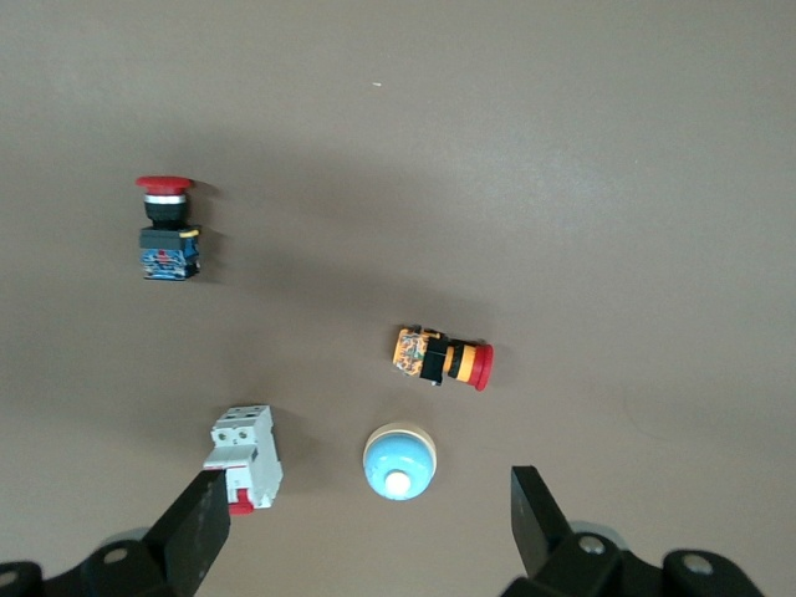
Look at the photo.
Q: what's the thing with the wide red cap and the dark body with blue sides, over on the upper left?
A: it looks like an emergency stop push button switch.
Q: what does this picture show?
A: a robot gripper's two black fingers reach over a plain greyish surface with two red-capped push buttons, a white circuit breaker and a round blue dome with a white knob on it.
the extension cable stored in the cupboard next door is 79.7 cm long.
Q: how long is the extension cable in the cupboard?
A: 79.7 cm
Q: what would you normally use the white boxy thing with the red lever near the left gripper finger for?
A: it's normally used to switch off an electrical circuit and protect it from too much current.
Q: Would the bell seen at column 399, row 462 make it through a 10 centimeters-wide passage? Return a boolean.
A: true
